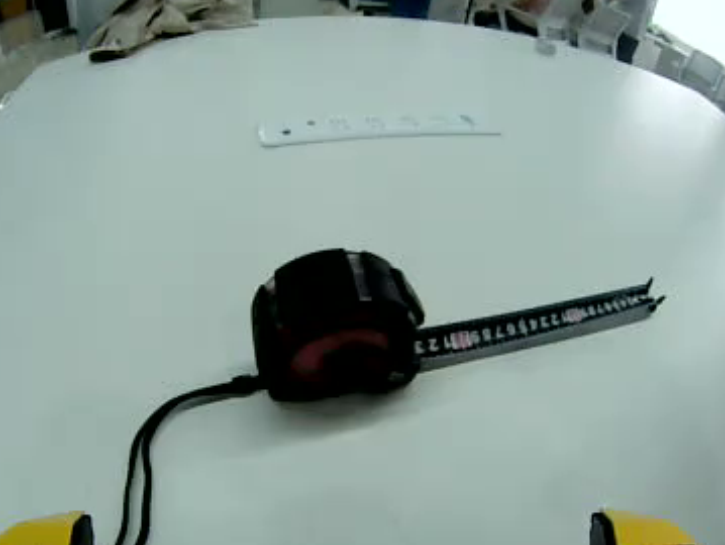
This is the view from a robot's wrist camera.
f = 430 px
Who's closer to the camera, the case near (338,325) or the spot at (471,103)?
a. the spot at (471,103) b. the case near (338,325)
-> b.
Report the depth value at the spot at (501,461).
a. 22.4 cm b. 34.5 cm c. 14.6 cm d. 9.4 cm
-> a.
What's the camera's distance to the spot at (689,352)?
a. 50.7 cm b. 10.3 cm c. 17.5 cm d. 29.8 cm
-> d.
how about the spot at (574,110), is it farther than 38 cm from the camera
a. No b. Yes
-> b.
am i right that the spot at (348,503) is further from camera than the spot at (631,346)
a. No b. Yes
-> a.
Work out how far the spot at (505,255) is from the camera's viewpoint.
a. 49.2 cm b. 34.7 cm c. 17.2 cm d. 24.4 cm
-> b.
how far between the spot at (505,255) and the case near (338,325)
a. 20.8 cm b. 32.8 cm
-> a.
